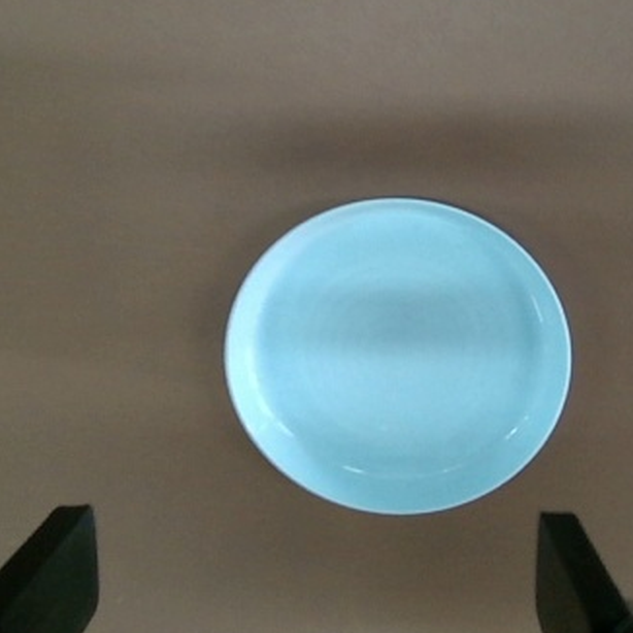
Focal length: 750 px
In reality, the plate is 7.4 inches wide.
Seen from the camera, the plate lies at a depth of 16.4 inches.
